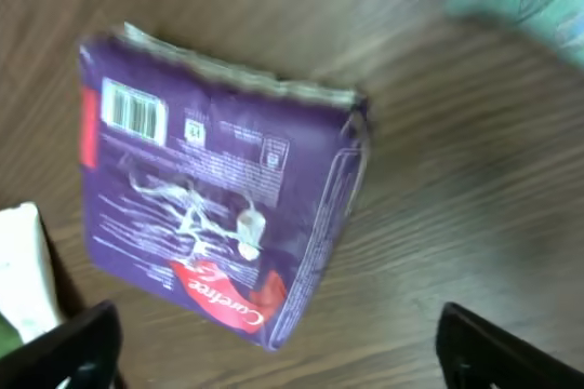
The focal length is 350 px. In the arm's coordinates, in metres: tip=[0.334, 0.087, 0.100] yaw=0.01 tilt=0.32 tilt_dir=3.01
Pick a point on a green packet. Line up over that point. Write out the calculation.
Green packet: at (579, 26)
Where the gripper would land: (340, 187)
Gap right in the image ≈ 0.086 m
Gap up in the image ≈ 0.077 m
Image right, in the arm's axes = (cos(yaw), sin(yaw)) = (cos(0.01), sin(0.01)) = (1.000, 0.010)
Image up, in the arm's axes = (-sin(yaw), cos(yaw)) = (-0.010, 1.000)
Move = gap right × image right + gap up × image up = 0.086 × (1.000, 0.010) + 0.077 × (-0.010, 1.000) = (0.085, 0.078) m
New position = tip + move = (0.334, 0.087) + (0.085, 0.078) = (0.419, 0.165) m
Distance to move = √(0.085² + 0.078²) = 0.115 m
Lined up already (within 0.02 m)? 0.115 ≥ 0.02, so no
